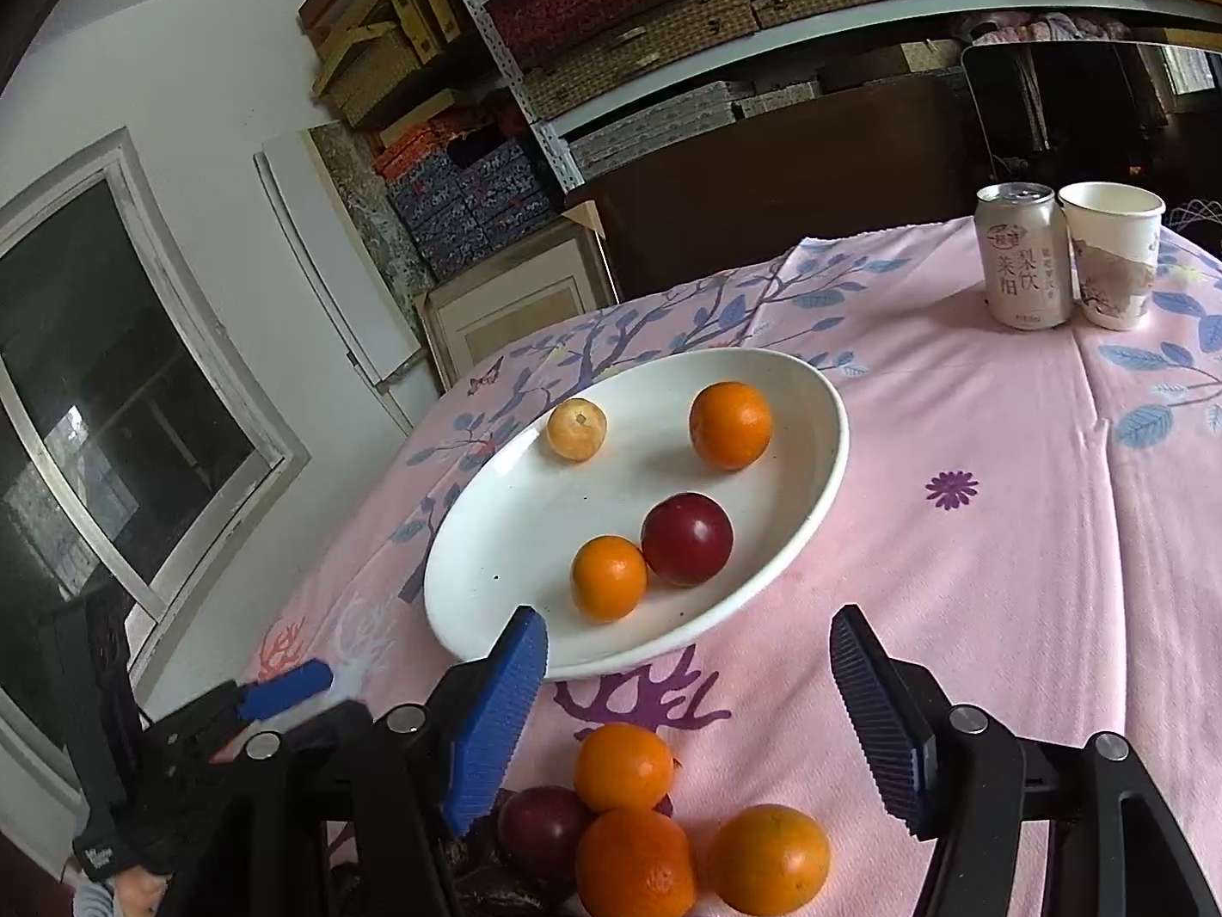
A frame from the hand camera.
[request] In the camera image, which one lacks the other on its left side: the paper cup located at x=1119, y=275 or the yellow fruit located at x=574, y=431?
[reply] the yellow fruit
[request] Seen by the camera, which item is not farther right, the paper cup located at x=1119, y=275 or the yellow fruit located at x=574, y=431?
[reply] the yellow fruit
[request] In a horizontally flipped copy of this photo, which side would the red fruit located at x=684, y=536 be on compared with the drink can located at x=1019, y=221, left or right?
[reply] right
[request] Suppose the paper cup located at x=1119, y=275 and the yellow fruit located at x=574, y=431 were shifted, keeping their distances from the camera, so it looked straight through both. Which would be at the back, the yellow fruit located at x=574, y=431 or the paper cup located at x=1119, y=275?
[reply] the yellow fruit
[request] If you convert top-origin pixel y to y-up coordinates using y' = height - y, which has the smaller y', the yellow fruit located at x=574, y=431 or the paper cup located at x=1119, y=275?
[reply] the yellow fruit
